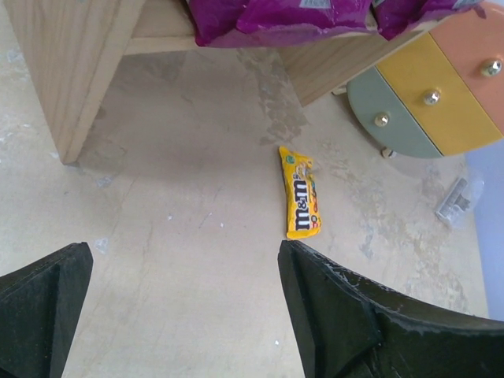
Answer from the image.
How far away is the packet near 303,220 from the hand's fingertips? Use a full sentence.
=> The gap from the gripper tips to the packet near 303,220 is around 0.359 m.
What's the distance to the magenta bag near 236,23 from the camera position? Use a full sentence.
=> The magenta bag near 236,23 sits 0.170 m from the camera.
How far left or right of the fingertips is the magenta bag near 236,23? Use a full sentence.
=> Laterally, the magenta bag near 236,23 lies away from the gripper tips by 0.025 m right.
